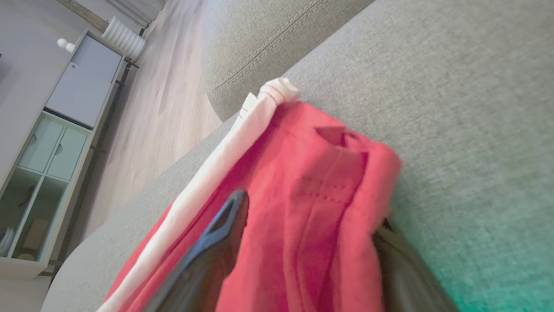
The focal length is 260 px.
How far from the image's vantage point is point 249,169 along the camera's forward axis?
14.3 centimetres

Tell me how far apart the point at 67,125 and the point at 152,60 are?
2.852 ft

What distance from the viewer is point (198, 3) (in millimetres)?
2125

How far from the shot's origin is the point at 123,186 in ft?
5.158

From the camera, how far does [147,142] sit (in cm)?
157.9

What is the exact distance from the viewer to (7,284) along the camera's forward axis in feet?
5.039

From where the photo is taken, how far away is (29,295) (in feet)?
5.197

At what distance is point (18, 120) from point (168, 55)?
1177mm

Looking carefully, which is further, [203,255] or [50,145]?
[50,145]

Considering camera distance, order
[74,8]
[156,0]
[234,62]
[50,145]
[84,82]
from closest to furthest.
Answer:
[234,62]
[50,145]
[84,82]
[74,8]
[156,0]

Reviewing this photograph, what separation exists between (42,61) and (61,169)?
1167mm

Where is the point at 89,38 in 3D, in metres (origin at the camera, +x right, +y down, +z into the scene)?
(-1.614, -1.012, 2.410)

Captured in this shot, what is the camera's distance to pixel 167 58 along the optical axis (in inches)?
81.41

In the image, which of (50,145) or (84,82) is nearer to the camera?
(50,145)

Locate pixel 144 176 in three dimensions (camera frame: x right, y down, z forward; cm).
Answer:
(-68.1, 10.6, 139.8)

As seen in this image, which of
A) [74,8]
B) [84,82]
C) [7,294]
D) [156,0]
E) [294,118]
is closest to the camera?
[294,118]

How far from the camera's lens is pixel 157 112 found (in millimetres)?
1691

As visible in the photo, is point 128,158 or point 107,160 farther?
point 107,160

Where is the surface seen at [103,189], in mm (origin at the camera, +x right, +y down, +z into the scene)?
(-1165, 229, 1830)

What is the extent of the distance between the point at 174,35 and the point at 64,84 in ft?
2.910

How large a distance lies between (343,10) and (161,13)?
11.410ft

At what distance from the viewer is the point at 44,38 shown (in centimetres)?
244.1

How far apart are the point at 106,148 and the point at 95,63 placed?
736 mm
